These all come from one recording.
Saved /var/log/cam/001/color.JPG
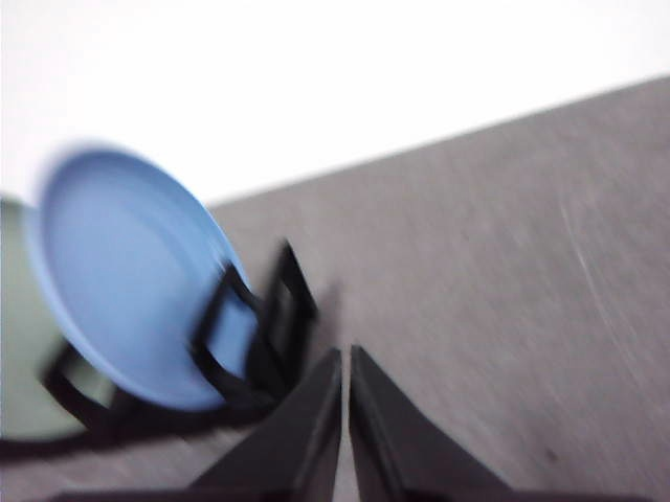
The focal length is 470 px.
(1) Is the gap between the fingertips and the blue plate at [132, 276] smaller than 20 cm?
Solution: no
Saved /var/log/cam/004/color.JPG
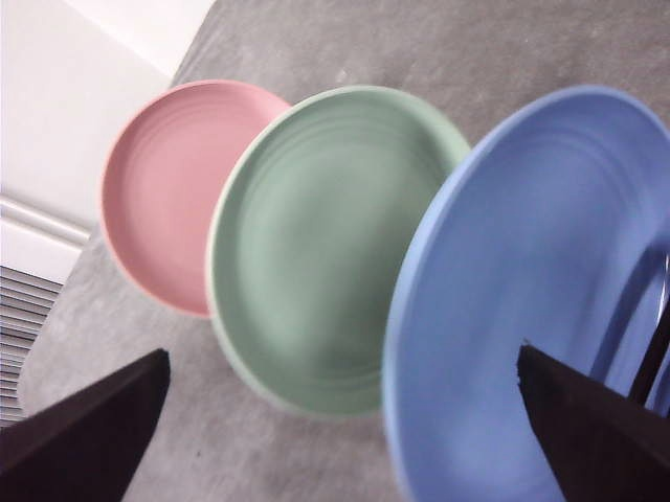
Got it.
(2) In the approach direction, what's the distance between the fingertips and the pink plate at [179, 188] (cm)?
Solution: Still 29.4 cm.
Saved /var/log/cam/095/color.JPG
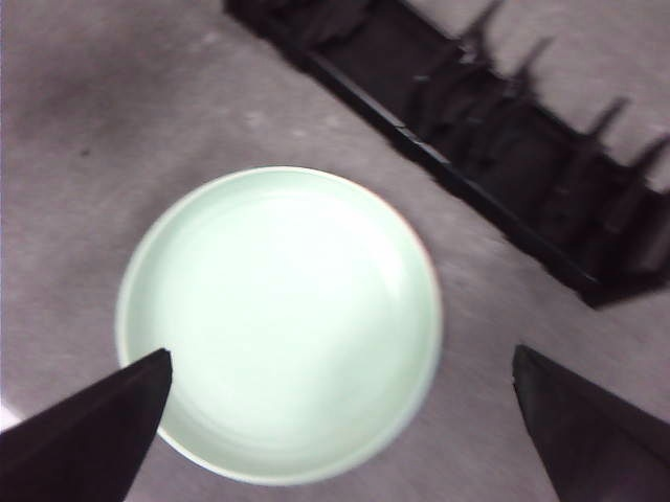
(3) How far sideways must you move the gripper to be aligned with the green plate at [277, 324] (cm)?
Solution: It's 4.6 cm to the left.
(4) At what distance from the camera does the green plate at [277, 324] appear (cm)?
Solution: 32.7 cm.
